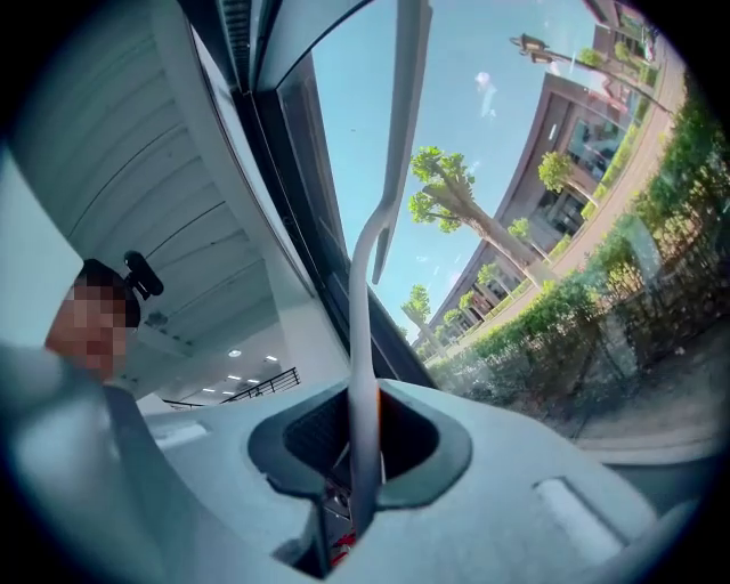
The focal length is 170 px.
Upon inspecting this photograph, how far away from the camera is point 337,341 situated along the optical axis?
0.737m

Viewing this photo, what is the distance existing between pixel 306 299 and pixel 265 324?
1.597m

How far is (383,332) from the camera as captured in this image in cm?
72.9

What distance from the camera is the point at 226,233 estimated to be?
3.931 ft

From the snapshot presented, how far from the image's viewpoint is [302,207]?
20.28 inches

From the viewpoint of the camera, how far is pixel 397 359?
0.655m

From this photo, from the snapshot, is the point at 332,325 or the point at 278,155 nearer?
the point at 278,155

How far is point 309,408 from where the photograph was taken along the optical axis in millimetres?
69

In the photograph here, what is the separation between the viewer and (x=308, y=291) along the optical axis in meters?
0.807

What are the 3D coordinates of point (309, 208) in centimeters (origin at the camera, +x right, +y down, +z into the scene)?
(-20.9, -30.5, 55.4)

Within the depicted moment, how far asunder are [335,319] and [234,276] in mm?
1525

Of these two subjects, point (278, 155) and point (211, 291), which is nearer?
point (278, 155)

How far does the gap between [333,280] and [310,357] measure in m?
0.376

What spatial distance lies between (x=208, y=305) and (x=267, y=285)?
0.746 meters

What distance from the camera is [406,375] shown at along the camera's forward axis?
62.3cm

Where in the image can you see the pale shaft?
[363, 307]

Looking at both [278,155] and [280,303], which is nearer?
[278,155]

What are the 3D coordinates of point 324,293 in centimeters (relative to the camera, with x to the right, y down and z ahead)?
(-21.2, -0.3, 80.9)
